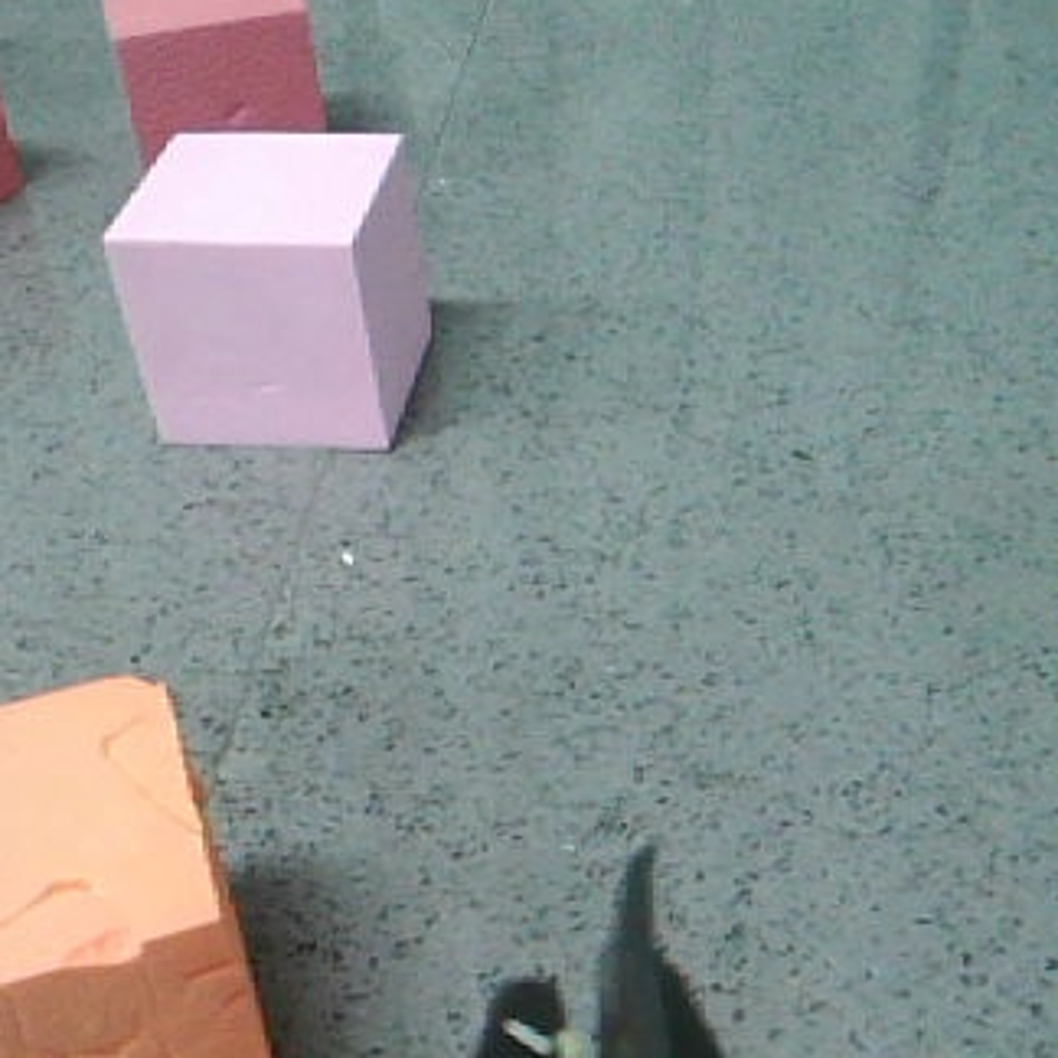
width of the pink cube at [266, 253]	8.3 cm
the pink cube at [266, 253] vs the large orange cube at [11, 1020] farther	The pink cube
